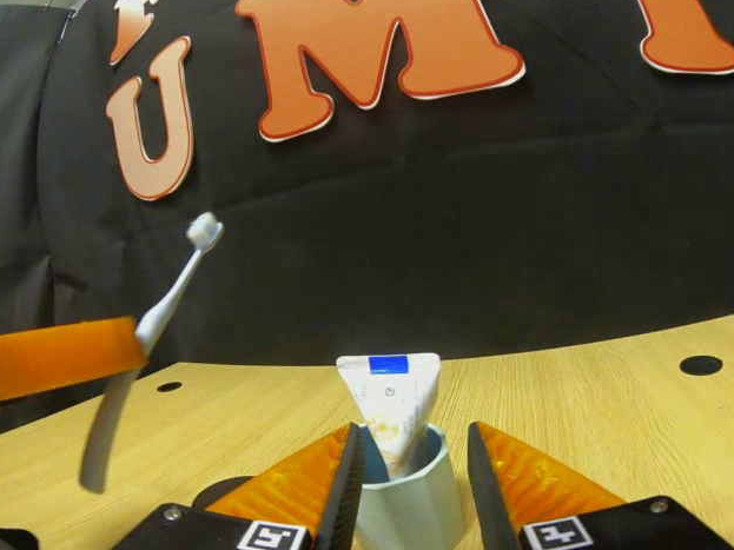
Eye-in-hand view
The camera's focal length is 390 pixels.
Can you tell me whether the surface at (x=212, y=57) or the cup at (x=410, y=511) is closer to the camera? cup at (x=410, y=511)
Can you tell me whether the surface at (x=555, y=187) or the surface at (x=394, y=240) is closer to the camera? surface at (x=555, y=187)
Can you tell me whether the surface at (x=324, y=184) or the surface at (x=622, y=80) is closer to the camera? surface at (x=622, y=80)
